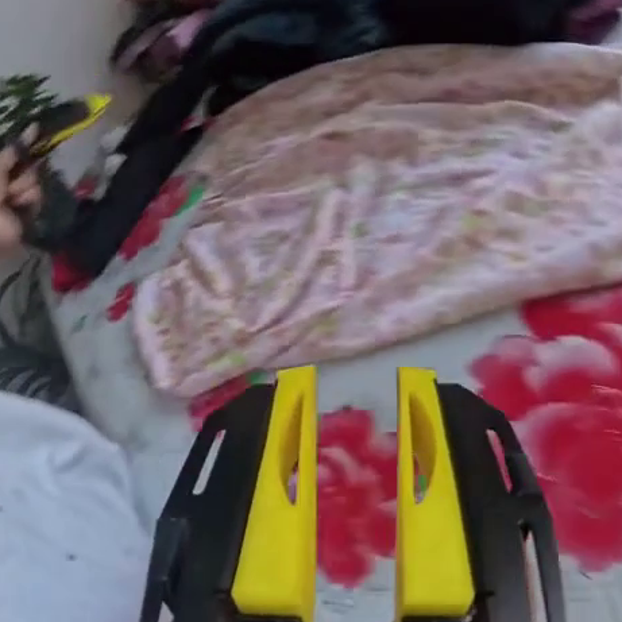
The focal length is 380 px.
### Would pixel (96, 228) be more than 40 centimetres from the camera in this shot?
yes

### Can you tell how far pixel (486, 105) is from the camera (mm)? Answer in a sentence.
Along the camera's viewing axis, pixel (486, 105) is 374 millimetres out.

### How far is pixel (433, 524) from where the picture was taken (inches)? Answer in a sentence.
The distance from the camera to pixel (433, 524) is 2.5 inches.

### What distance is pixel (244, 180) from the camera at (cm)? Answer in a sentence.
The distance between the lens and pixel (244, 180) is 54.6 centimetres.

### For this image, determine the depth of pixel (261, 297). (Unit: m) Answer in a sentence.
The z-distance from the camera to pixel (261, 297) is 0.386 metres.

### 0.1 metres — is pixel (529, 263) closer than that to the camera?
no

